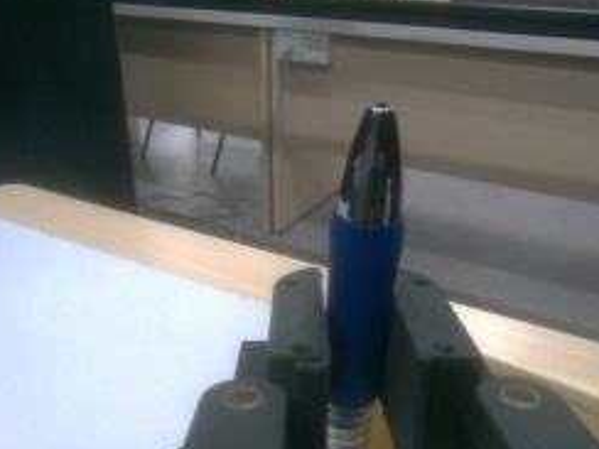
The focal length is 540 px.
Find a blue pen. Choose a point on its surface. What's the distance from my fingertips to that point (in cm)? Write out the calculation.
Where the fingertips would meet: pixel (343, 308), depth: about 11.2 cm
Blue pen: pixel (364, 222), depth: about 8.5 cm
Forward = object depth - fingertip depth = 8.5 - 11.2 = -2.7 cm
Right of the fingertips: about 0.1 cm
Down from the fingertips: about -1.5 cm
Total distance = sqrt(forward^2 + right^2 + down^2) = sqrt((-2.7)^2 + 0.1^2 + (-1.5)^2) = 3.1 cm
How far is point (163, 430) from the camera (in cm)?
27.4
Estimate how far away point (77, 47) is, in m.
1.257
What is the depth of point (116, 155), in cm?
140.5
